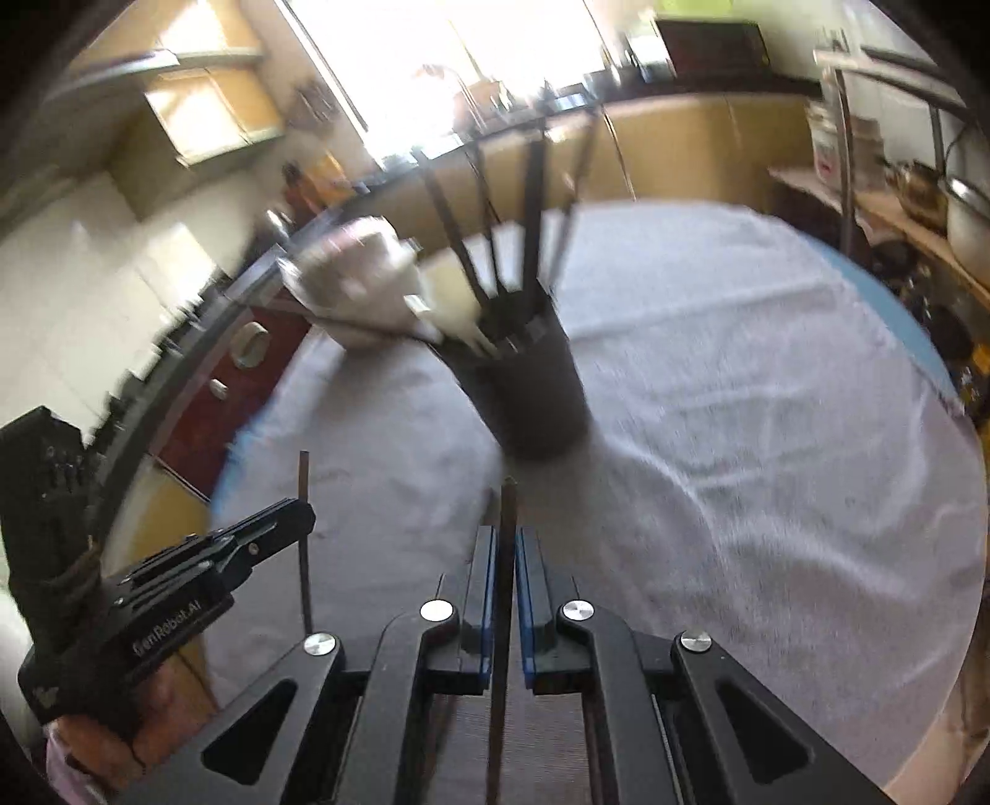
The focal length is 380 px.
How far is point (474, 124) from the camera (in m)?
1.11
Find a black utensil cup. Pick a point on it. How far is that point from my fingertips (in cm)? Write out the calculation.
Where the fingertips would meet: pixel (504, 541), depth ≈ 12.9 cm
Black utensil cup: pixel (527, 392), depth ≈ 22.9 cm
Ahead = object depth - fingertip depth = 22.9 - 12.9 = 10.0 cm
Right of the fingertips ≈ 1.5 cm
Down from the fingertips ≈ -6.3 cm
Distance = √(ahead² + right² + down²) = √(10.0² + 1.5² + (-6.3)²) = 11.9 cm
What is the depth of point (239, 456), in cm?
49.1
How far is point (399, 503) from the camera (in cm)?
30.8
